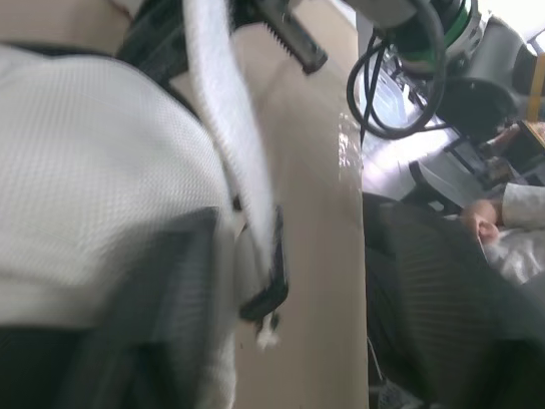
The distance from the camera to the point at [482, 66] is 11.1 inches.
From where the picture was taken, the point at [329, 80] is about 16.3 inches away.
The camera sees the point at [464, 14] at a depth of 10.4 inches.
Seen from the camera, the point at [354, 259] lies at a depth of 10.4 inches.
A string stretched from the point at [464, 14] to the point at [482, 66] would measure 1.6 inches.
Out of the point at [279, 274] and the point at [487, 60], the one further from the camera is the point at [487, 60].
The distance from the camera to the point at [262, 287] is 3.7 inches.
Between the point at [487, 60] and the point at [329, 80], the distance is 6.5 inches.
